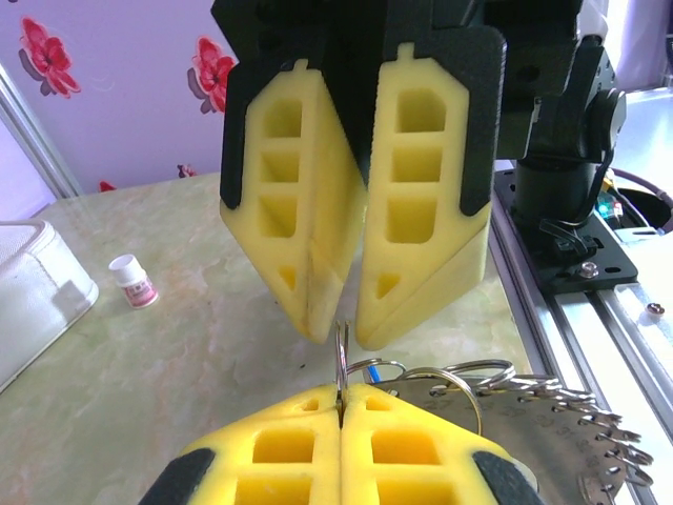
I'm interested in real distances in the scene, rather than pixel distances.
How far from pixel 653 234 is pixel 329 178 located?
0.366 meters

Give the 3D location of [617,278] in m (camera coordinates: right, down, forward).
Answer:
(0.209, 0.019, 0.304)

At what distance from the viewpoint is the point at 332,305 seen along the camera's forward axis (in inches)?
4.39

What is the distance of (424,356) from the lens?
29.7cm

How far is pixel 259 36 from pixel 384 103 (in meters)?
0.047

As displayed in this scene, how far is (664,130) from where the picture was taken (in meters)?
0.485

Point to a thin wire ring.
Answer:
(340,358)

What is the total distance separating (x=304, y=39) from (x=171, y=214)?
538 millimetres

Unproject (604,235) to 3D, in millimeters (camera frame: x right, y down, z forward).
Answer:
(225, -14, 345)

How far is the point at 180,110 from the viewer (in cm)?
69.2

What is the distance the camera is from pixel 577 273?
12.44 inches

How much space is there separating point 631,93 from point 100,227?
80.6 centimetres

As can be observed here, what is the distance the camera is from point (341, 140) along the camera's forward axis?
0.114 meters

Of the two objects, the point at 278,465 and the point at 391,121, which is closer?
the point at 278,465

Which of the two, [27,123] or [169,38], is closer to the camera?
[169,38]

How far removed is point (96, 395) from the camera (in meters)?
0.334

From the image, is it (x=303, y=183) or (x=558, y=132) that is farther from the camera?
(x=558, y=132)

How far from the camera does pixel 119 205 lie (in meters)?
0.665
